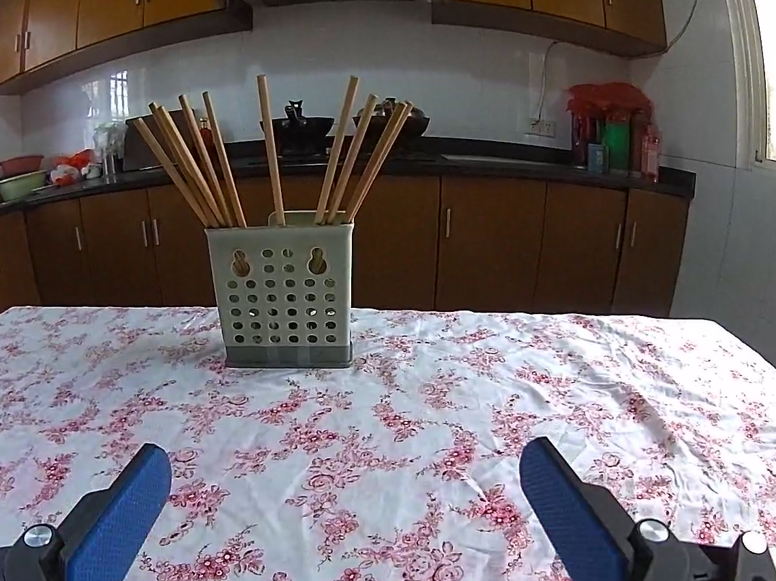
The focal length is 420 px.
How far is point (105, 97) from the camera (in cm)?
184.2
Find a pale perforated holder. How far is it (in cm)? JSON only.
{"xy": [280, 279], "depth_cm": 37.4}
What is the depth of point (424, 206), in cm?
146.5
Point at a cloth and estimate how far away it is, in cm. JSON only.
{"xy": [348, 577], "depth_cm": 20.2}
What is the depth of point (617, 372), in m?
0.383
